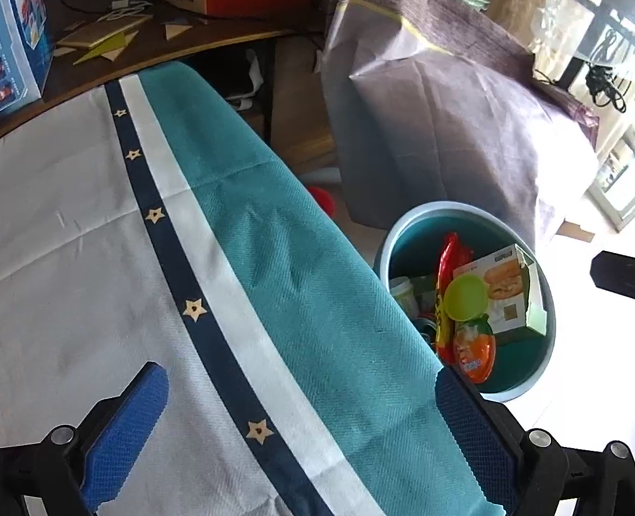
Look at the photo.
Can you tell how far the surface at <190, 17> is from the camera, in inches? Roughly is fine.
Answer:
17 inches
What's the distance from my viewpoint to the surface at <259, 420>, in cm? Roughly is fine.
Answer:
18 centimetres
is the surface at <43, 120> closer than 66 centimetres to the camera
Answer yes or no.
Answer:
yes
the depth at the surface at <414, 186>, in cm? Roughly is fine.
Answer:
47 centimetres
